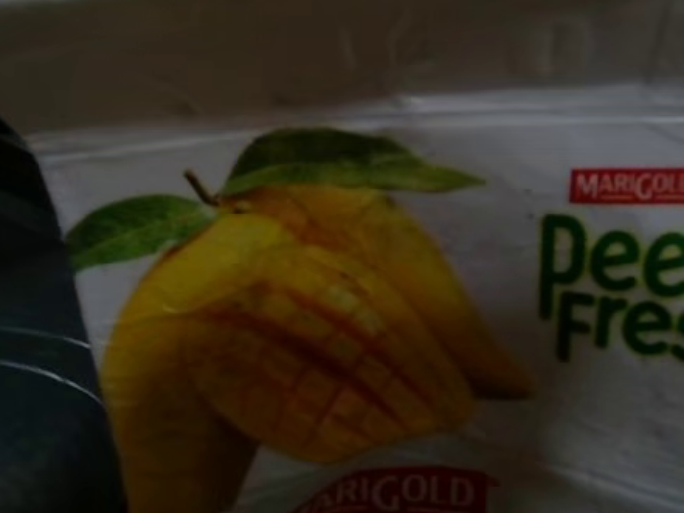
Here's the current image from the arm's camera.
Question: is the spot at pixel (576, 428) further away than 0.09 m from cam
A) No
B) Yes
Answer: A

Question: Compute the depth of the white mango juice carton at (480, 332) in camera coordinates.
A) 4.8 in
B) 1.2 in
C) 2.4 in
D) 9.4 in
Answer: C

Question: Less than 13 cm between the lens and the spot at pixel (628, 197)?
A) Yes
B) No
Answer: A

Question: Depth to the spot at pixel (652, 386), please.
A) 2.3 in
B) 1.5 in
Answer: A

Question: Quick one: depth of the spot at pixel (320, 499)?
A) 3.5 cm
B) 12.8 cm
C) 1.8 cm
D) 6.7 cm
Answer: D

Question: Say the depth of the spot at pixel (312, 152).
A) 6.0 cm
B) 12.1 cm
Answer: A

